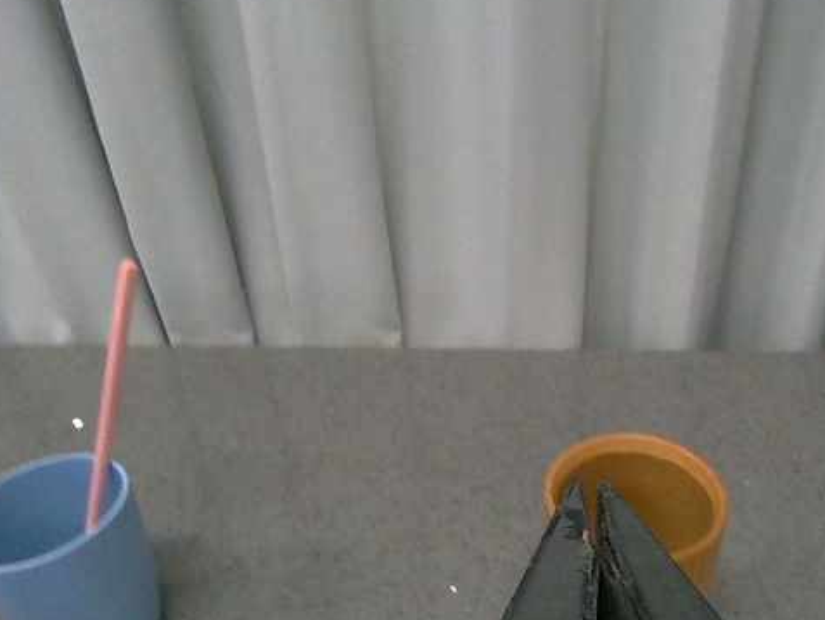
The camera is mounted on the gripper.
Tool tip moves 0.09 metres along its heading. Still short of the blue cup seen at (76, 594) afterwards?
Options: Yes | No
Yes
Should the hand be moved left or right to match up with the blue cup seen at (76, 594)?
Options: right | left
left
